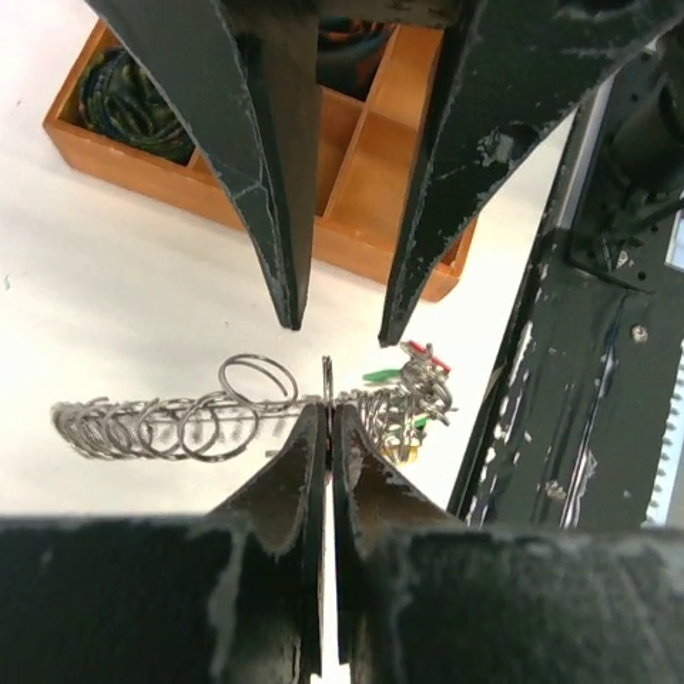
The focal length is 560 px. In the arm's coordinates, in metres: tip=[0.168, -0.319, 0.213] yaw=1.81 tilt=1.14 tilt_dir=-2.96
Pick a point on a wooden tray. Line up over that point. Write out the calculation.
Wooden tray: at (368, 138)
Where the gripper would land: (298, 454)
Error right in the picture ≈ 0.043 m
Error up in the picture ≈ 0.203 m
Picture right, in the arm's axes = (cos(yaw), sin(yaw)) = (cos(1.81), sin(1.81)) = (-0.237, 0.972)
Picture up, in the arm's axes = (-sin(yaw), cos(yaw)) = (-0.972, -0.237)
Move = error right × picture right + error up × picture up = 0.043 × (-0.237, 0.972) + 0.203 × (-0.972, -0.237) = (-0.208, -0.006) m
New position = tip + move = (0.168, -0.319) + (-0.208, -0.006) = (-0.040, -0.325) m
Distance to move = √((-0.208)² + (-0.006)²) = 0.208 m
Already lined up (within 0.02 m)? 0.208 ≥ 0.02, so no
